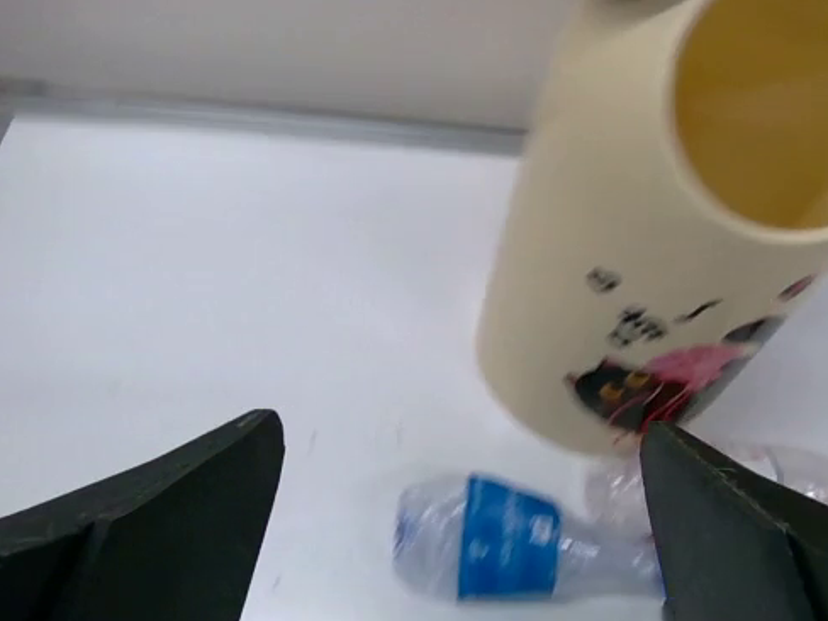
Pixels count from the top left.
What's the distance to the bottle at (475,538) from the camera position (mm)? 421
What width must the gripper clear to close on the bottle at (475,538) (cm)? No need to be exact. 6
